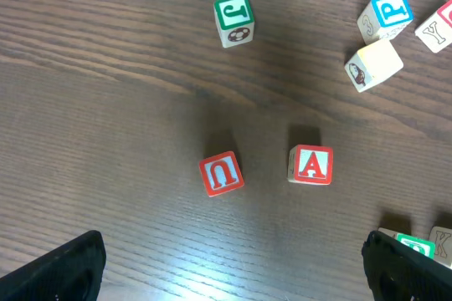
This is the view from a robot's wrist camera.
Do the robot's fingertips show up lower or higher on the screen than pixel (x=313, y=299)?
higher

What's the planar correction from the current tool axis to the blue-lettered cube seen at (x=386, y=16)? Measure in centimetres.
right: 13.4; up: 7.4

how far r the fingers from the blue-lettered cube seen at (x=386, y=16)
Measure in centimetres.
24.4

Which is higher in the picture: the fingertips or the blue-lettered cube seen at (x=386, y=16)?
the blue-lettered cube seen at (x=386, y=16)

